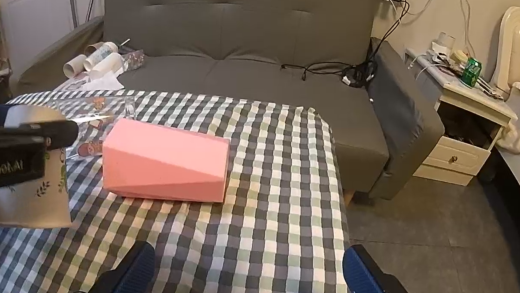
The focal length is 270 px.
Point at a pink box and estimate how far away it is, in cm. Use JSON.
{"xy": [148, 160], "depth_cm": 18.2}
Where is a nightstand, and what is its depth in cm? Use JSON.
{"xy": [472, 117], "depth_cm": 80.6}
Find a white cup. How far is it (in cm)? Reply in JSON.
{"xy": [37, 205], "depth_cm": 12.3}
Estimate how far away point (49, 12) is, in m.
0.989
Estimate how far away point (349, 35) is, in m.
0.863
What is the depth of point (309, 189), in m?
0.241
